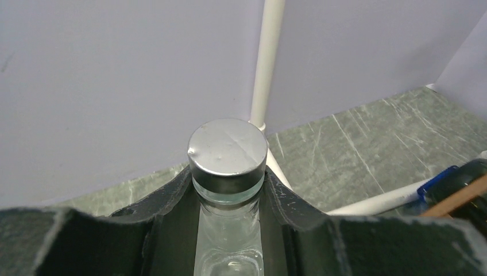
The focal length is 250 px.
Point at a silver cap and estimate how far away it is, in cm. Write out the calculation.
Position in the image: (227, 145)
Endpoints: (188, 156), (266, 156)
Span in the image = 266 - 188 = 78 px
Physical span: about 3.1 cm
Depth = focal length * physical span / span in the image = 250 * 3.1 / 78 = 9.9 cm
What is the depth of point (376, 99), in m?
0.61
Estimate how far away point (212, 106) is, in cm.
39.8
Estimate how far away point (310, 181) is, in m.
0.43
